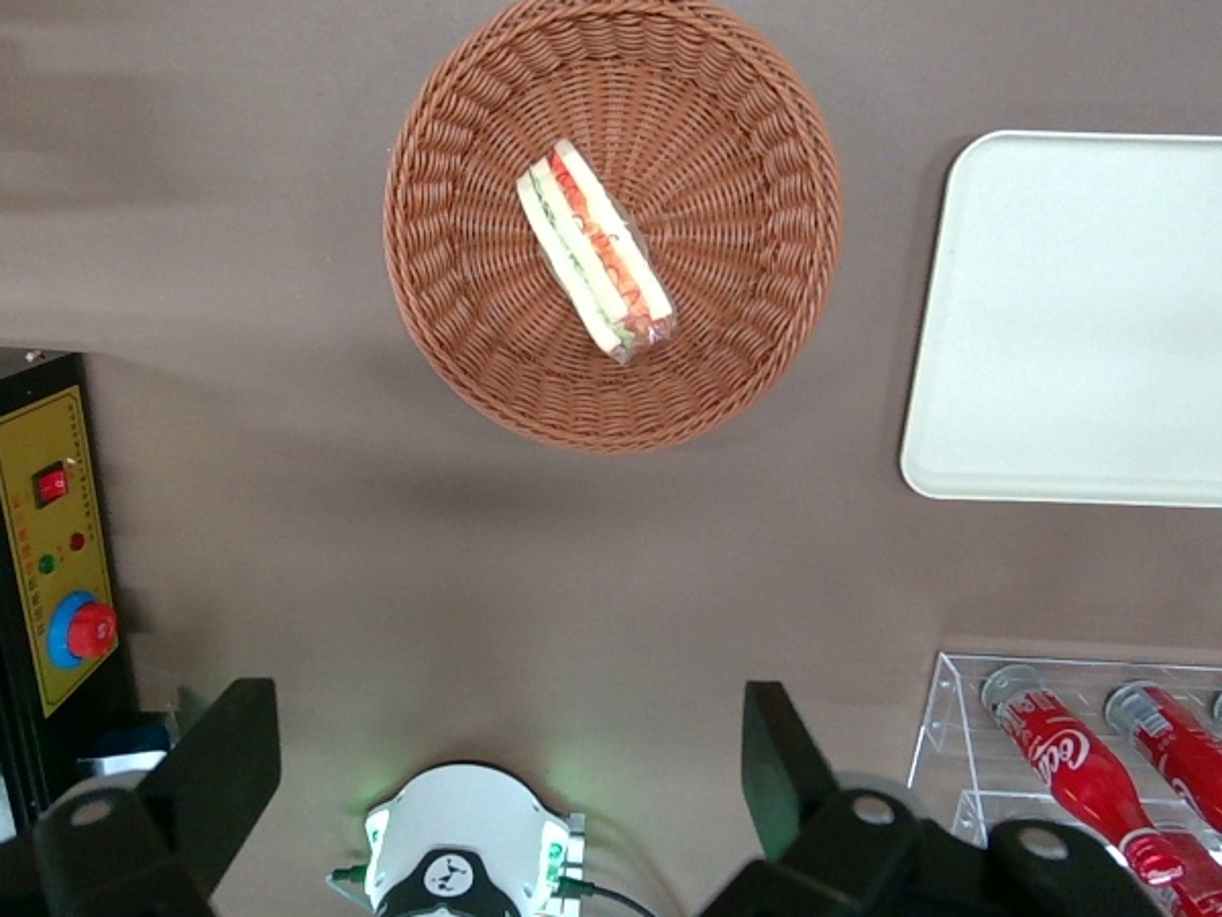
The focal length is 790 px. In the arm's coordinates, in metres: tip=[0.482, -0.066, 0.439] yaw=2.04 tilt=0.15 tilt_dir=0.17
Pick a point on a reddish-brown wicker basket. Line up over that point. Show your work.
Reddish-brown wicker basket: pixel (469, 327)
Going straight down, the gripper lands at: (579, 333)
Error right in the picture ≈ -0.078 m
Error up in the picture ≈ 0.008 m
Picture right, in the arm's axes = (cos(yaw), sin(yaw)) = (cos(2.04), sin(2.04)) = (-0.452, 0.892)
Picture up, in the arm's axes = (-sin(yaw), cos(yaw)) = (-0.892, -0.452)
Move = error right · picture right + error up · picture up = -0.078 · (-0.452, 0.892) + 0.008 · (-0.892, -0.452) = (0.028, -0.073) m
Target = tip + move = (0.482, -0.066) + (0.028, -0.073) = (0.510, -0.139) m
Distance to move = √(0.028² + (-0.073)²) = 0.078 m
Already lined up (within 0.02 m)? 0.078 ≥ 0.02, so no
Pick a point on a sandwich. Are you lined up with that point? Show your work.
Sandwich: pixel (595, 251)
Going straight down, the gripper lands at: (579, 333)
Error right in the picture ≈ 0.012 m
Error up in the picture ≈ 0.064 m
Picture right, in the arm's axes = (cos(yaw), sin(yaw)) = (cos(2.04), sin(2.04)) = (-0.452, 0.892)
Picture up, in the arm's axes = (-sin(yaw), cos(yaw)) = (-0.892, -0.452)
Move = error right · picture right + error up · picture up = 0.012 · (-0.452, 0.892) + 0.064 · (-0.892, -0.452) = (-0.063, -0.018) m
Target = tip + move = (0.482, -0.066) + (-0.063, -0.018) = (0.419, -0.084) m
Distance to move = √((-0.063)² + (-0.018)²) = 0.066 m
Lined up (within 0.02 m)? 0.066 ≥ 0.02, so no
